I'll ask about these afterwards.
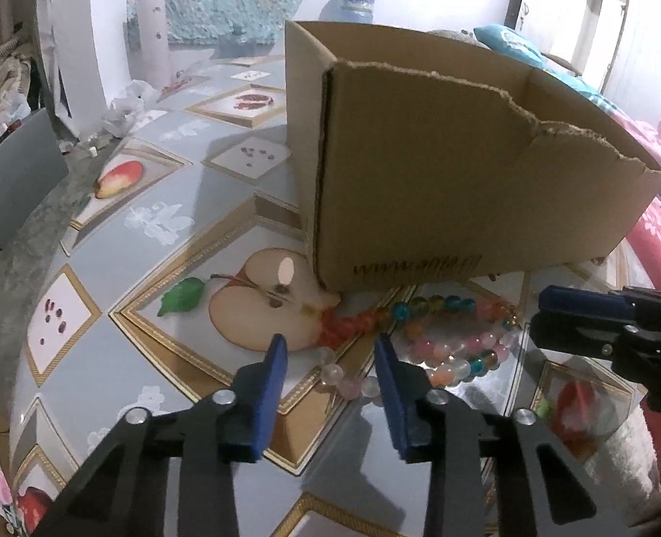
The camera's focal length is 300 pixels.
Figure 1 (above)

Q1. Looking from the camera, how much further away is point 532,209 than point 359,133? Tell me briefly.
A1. Relative to point 359,133, point 532,209 is further back by 4.1cm.

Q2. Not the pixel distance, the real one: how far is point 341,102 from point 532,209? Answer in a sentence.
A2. The actual distance between point 341,102 and point 532,209 is close to 11.8cm.

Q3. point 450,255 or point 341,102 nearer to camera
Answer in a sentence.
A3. Between point 450,255 and point 341,102, the one that comes first in depth is point 341,102.

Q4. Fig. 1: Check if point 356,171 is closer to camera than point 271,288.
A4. Yes

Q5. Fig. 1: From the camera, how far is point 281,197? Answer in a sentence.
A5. Relative to the camera, point 281,197 sits at a depth of 21.1cm.

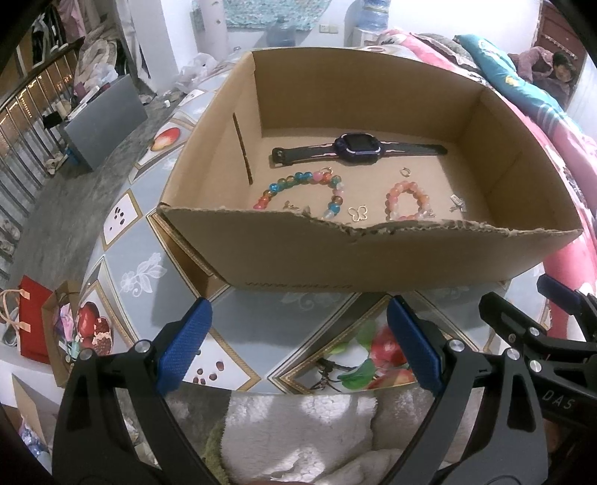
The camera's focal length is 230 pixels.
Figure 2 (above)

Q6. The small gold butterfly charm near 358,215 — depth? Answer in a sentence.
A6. The distance between the lens and the small gold butterfly charm near 358,215 is 20.9cm.

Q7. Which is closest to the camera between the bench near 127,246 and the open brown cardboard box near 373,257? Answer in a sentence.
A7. Comparing the bench near 127,246 with the open brown cardboard box near 373,257, the nearer to the camera is the open brown cardboard box.

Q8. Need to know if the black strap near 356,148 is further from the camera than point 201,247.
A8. Yes

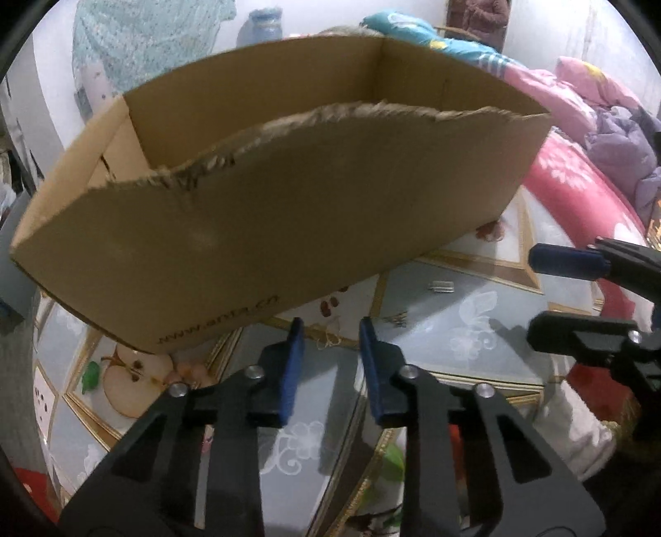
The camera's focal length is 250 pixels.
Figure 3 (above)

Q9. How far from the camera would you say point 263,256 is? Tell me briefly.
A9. Measured from the camera, point 263,256 is 9.6cm away.

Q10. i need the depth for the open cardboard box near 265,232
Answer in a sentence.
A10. The open cardboard box near 265,232 is at a depth of 8.5cm.

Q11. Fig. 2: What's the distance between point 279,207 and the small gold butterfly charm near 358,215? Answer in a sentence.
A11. The estimated distance from the small gold butterfly charm near 358,215 to point 279,207 is 7.5cm.

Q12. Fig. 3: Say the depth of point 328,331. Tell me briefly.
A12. The scene depth at point 328,331 is 14.1cm.

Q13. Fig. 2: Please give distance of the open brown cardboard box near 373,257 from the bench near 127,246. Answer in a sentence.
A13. distance from the open brown cardboard box near 373,257 to the bench near 127,246 is roughly 24.2cm

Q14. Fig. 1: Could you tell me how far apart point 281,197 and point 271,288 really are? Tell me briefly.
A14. Point 281,197 and point 271,288 are 7.9cm apart.

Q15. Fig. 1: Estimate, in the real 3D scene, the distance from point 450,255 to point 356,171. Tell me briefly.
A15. The distance from point 450,255 to point 356,171 is 7.9cm.

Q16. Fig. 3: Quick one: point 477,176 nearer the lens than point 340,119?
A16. No

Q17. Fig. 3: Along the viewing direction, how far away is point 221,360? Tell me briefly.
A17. The z-distance from the camera to point 221,360 is 12.8cm.

